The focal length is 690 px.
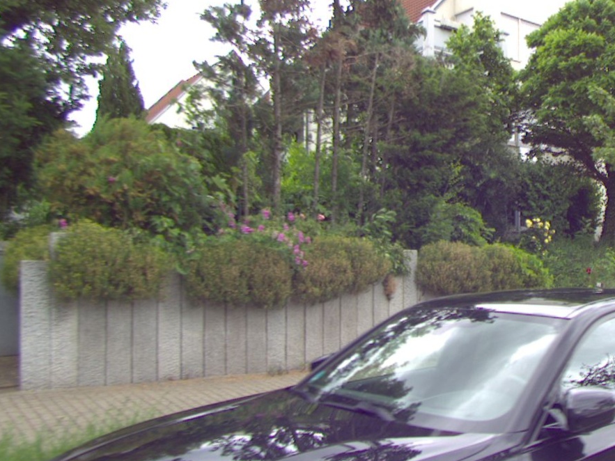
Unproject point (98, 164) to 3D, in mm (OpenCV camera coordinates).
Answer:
(-2279, -695, 8374)

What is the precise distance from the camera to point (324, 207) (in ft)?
34.1

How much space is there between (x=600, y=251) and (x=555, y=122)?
126 inches

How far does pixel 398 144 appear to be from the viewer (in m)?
10.5

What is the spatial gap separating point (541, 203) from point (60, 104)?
10798 mm

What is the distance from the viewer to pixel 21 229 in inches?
333

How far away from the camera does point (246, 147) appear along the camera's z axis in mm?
9505

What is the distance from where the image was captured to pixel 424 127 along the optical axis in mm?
10788

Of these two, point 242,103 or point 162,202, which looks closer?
point 162,202

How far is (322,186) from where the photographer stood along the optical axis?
10746 millimetres

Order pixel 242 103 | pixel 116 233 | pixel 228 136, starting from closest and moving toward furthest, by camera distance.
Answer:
pixel 116 233 → pixel 242 103 → pixel 228 136

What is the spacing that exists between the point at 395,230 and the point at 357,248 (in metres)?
1.69

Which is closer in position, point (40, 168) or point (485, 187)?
point (40, 168)

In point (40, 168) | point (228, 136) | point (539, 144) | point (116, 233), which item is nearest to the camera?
point (116, 233)

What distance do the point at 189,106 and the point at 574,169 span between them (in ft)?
38.8

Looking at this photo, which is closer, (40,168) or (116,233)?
(116,233)

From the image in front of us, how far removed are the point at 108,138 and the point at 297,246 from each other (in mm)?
2552

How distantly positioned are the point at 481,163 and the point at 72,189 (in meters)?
10.0

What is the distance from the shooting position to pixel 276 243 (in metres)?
8.52

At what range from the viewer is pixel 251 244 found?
27.7 feet

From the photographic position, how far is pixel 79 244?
7.45 m

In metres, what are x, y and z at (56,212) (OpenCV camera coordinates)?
(-3.08, -0.20, 9.46)

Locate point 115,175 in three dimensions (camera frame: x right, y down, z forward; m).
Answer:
(-2.10, -0.58, 8.32)
